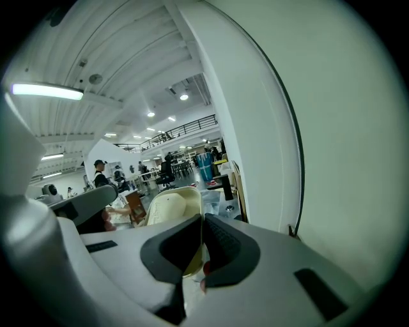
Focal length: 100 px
distance from camera to the spot at pixel [139, 99]? (Unit: inches)
63.0 inches
What's the z-distance of the cream oval dish near [168, 210] from the camera? (Unit: inches)
5.0 inches
Checking: how far is the spot at pixel [262, 145] from my camera right now? (Unit: inches)
12.5 inches
How much distance separates the camera from the spot at pixel [260, 123]? (Unit: inches)
12.1 inches
Assess if the spot at pixel [273, 136] is at a larger distance from the camera than the spot at pixel [243, 209]. Answer yes or no.
no
